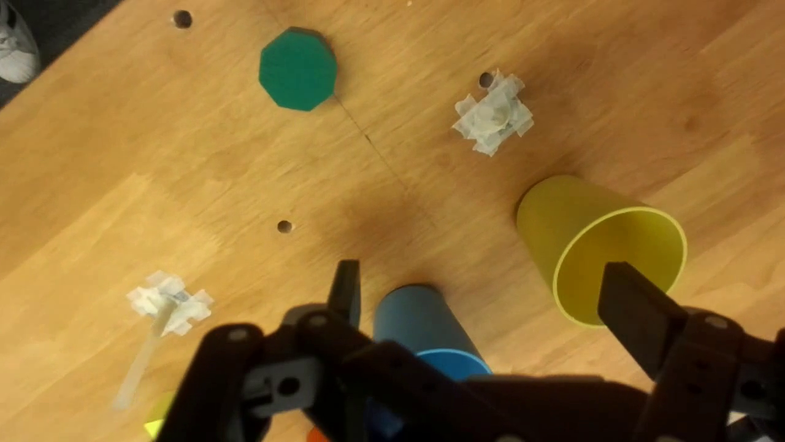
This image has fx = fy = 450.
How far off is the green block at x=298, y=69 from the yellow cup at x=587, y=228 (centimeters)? 16.7
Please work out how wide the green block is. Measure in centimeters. 3.8
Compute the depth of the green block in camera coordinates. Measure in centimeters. 22.3
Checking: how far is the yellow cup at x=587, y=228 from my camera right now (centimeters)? 23.3
